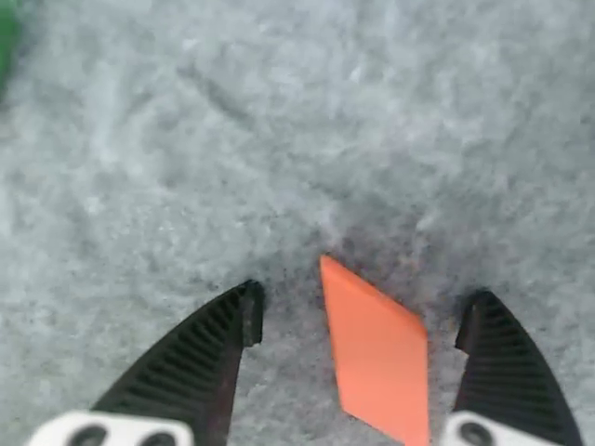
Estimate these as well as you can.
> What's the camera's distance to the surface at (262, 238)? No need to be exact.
122 millimetres
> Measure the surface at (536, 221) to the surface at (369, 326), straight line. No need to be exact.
54 millimetres
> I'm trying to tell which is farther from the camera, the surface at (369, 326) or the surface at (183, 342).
the surface at (369, 326)
